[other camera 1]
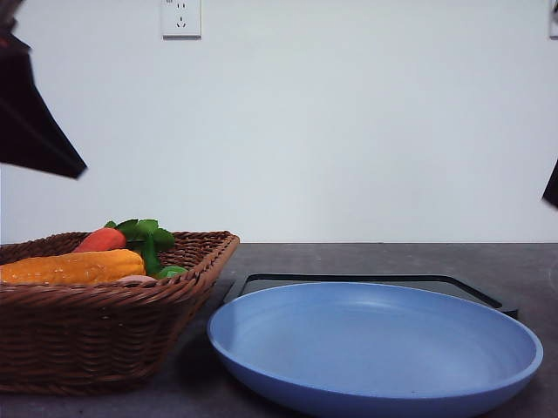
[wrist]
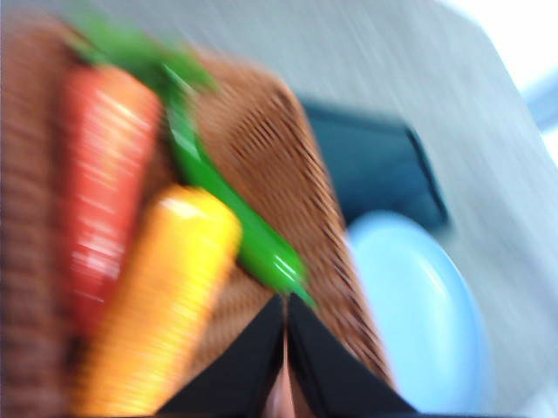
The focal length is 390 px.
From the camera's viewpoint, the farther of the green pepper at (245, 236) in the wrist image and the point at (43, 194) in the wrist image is the green pepper at (245, 236) in the wrist image.
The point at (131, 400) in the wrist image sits 175 mm from the camera.
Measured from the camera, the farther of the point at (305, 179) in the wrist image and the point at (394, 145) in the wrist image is the point at (394, 145) in the wrist image.
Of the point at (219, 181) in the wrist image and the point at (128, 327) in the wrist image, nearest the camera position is the point at (128, 327) in the wrist image.
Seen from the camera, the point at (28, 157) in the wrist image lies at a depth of 180 mm.
